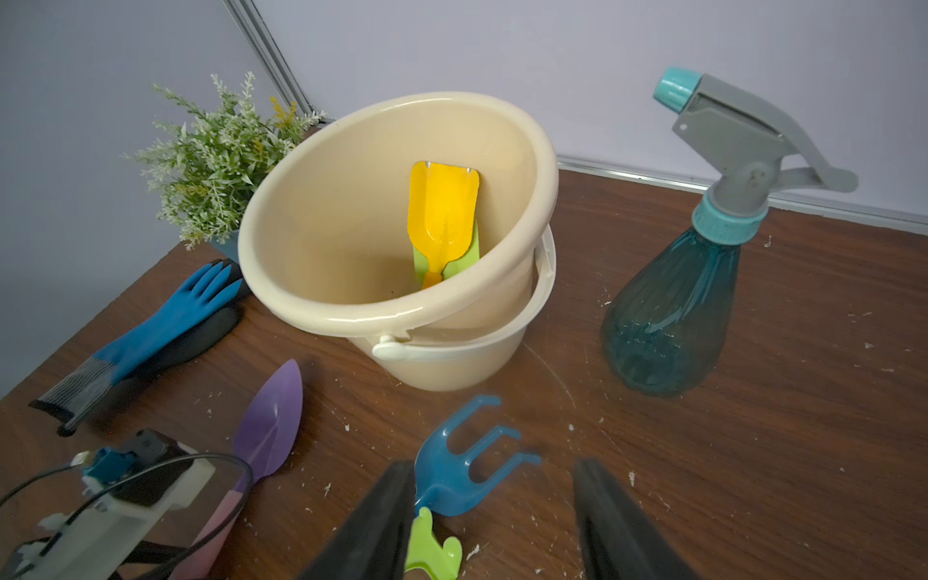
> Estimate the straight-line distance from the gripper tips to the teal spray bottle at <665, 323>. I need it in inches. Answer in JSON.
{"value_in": 7.4}
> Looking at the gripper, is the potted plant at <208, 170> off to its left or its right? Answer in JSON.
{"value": "left"}
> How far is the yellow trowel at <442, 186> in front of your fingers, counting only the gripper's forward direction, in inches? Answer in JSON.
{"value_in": 10.3}
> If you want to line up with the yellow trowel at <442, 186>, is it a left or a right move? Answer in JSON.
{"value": "left"}
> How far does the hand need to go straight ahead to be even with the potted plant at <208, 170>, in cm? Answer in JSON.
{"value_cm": 25.0}
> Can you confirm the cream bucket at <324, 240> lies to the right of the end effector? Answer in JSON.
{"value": false}
